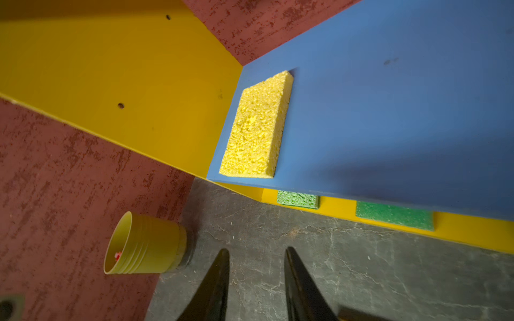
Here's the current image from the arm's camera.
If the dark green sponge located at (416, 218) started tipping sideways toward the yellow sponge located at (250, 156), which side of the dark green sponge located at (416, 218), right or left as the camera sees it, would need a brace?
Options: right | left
left

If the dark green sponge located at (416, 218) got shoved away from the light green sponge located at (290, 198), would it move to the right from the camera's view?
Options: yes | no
yes

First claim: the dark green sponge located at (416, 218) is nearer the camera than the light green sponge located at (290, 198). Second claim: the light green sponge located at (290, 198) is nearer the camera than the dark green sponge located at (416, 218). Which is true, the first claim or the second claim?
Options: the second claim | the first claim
the first claim

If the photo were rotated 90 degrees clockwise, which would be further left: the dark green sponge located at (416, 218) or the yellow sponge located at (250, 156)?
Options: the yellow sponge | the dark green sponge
the dark green sponge

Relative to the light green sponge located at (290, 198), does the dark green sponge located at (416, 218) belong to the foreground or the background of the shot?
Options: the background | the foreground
the foreground

